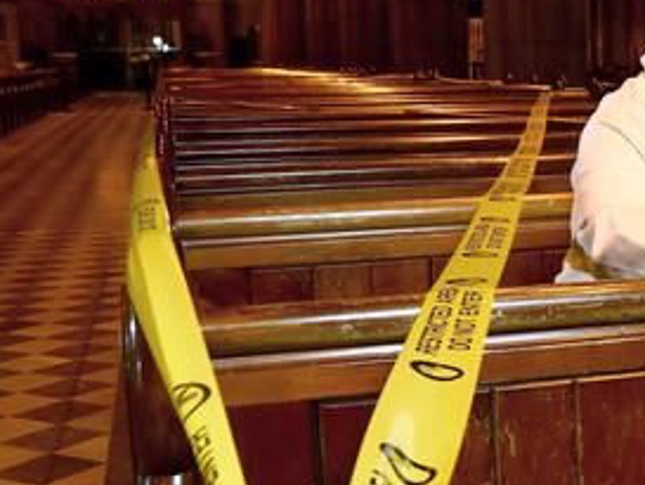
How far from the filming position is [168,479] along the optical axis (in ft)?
4.91

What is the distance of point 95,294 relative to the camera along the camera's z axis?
684cm

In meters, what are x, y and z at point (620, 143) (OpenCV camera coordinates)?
(0.64, -0.21, 2.06)

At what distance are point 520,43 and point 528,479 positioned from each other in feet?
33.4

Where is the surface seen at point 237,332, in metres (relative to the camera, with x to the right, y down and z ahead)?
(-0.13, 0.14, 1.57)

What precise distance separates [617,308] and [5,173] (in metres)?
13.0

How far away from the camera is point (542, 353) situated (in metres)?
1.62

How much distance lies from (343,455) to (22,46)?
3907cm

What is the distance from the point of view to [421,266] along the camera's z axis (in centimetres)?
299

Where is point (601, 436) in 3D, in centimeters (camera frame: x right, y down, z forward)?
(48, 34, 169)

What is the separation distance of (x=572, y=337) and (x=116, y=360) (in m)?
4.05

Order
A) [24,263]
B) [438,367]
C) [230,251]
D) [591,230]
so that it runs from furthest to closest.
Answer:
[24,263] → [230,251] → [591,230] → [438,367]

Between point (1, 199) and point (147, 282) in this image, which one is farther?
point (1, 199)

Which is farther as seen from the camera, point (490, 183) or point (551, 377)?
point (490, 183)

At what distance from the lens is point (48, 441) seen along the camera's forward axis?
4.27 metres

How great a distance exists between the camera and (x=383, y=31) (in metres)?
17.9

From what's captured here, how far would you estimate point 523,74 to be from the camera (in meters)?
11.3

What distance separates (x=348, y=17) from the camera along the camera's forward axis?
18.7m

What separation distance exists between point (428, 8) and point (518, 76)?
11.7 feet

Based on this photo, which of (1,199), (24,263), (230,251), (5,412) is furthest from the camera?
(1,199)

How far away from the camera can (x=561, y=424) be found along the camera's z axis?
1.69 meters

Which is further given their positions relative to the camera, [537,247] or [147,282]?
[537,247]

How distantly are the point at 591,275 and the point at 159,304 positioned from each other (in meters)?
1.01
